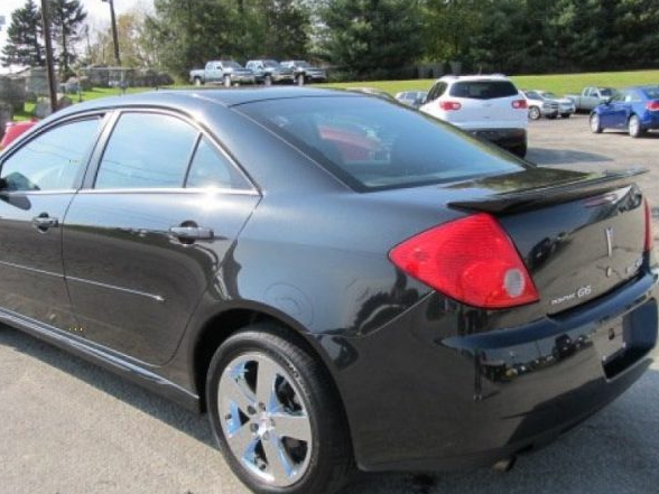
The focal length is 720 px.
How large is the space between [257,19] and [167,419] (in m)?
70.5

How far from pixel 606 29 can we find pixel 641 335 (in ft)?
210

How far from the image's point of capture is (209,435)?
3.52 m

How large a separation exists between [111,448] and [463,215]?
2021 millimetres

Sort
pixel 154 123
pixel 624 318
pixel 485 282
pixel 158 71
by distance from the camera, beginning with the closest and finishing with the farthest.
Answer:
pixel 485 282 < pixel 624 318 < pixel 154 123 < pixel 158 71

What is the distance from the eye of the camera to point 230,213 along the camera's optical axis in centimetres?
297

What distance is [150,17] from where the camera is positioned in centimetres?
6598

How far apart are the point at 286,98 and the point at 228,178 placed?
73 centimetres

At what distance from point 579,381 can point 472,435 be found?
0.46 metres

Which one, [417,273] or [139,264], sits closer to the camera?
[417,273]

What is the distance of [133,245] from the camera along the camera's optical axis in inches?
130

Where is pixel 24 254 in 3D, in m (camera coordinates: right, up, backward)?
(-1.74, -0.04, -4.04)

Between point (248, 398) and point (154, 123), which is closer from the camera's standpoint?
point (248, 398)

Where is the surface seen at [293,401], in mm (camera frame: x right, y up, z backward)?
(-143, -604, -2801)

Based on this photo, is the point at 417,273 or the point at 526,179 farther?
the point at 526,179

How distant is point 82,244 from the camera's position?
3.59 metres

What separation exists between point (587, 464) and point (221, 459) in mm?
1614

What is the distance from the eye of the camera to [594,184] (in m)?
2.84

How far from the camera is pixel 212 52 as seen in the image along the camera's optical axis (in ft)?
216

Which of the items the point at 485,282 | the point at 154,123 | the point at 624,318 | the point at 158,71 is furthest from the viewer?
the point at 158,71

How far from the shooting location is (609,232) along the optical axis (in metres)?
2.85

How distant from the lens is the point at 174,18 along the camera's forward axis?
64.3m

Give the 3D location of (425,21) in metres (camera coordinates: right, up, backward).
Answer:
(8.61, 20.32, -66.64)
